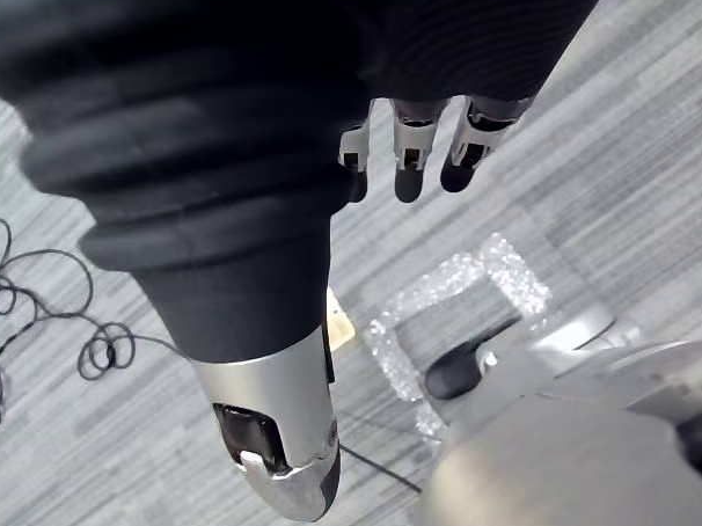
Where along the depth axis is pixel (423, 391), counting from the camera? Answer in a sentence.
Measured from the camera, pixel (423, 391) is 58 cm away.
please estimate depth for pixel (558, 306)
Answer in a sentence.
Pixel (558, 306) has a depth from the camera of 55 cm.
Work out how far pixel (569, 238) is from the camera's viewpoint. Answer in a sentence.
The distance between the lens and pixel (569, 238) is 56 cm.
